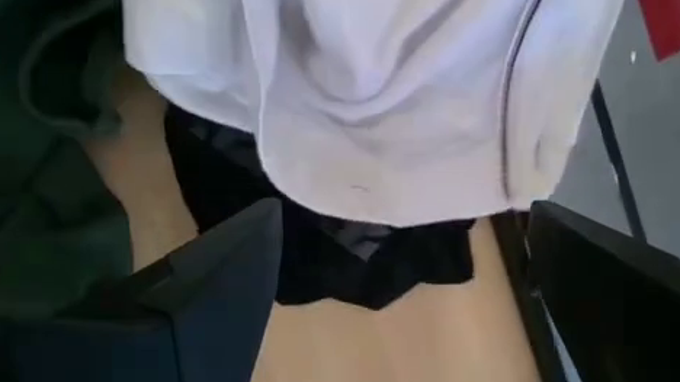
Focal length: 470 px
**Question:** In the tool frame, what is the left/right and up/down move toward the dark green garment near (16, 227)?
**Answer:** left by 202 millimeters; down by 77 millimeters

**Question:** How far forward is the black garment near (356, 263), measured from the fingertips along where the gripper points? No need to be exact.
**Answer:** roughly 204 millimeters

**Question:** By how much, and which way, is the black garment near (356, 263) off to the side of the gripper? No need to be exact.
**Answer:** left by 18 millimeters

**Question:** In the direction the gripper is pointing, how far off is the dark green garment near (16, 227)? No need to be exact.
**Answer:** roughly 126 millimeters

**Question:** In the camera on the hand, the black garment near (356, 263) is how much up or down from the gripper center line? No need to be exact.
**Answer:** down by 153 millimeters

